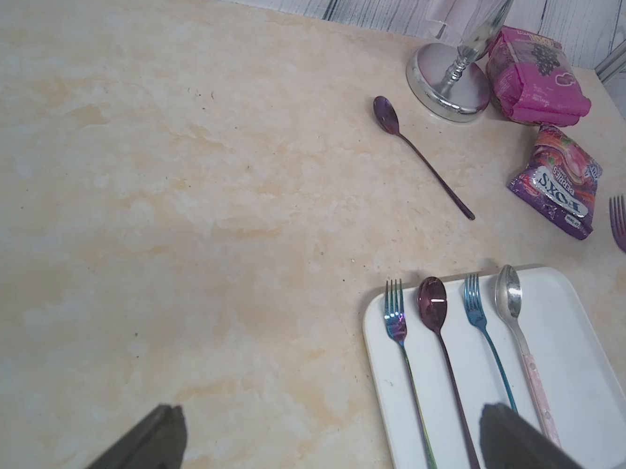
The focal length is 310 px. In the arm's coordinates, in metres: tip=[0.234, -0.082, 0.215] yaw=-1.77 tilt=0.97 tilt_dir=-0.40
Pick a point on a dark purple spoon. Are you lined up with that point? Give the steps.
Dark purple spoon: pixel (384, 113)
Going straight down, the gripper lands at: (252, 401)
Offset right in the image ~ 0.146 m
Offset up in the image ~ 0.321 m
Image right, in the arm's axes = (cos(yaw), sin(yaw)) = (cos(-1.77), sin(-1.77)) = (-0.198, -0.980)
Image up, in the arm's axes = (-sin(yaw), cos(yaw)) = (0.980, -0.198)
Move = offset right * image right + offset up * image up = 0.146 * (-0.198, -0.980) + 0.321 * (0.980, -0.198) = (0.286, -0.207) m
New position = tip + move = (0.234, -0.082) + (0.286, -0.207) = (0.520, -0.289) m
Length of the move = sqrt(0.286**2 + (-0.207)**2) = 0.353 m
Lined up (within 0.02 m)? 0.353 >= 0.02, so no
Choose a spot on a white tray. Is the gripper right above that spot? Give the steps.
White tray: pixel (600, 433)
Going straight down, the gripper lands at: (252, 401)
Offset right in the image ~ 0.371 m
Offset up in the image ~ -0.032 m
Image right, in the arm's axes = (cos(yaw), sin(yaw)) = (cos(-1.77), sin(-1.77)) = (-0.198, -0.980)
Image up, in the arm's axes = (-sin(yaw), cos(yaw)) = (0.980, -0.198)
Move = offset right * image right + offset up * image up = 0.371 * (-0.198, -0.980) + (-0.032) * (0.980, -0.198) = (-0.105, -0.357) m
New position = tip + move = (0.234, -0.082) + (-0.105, -0.357) = (0.129, -0.439) m
Length of the move = sqrt((-0.105)**2 + (-0.357)**2) = 0.372 m
Lined up (within 0.02 m)? 0.372 >= 0.02, so no
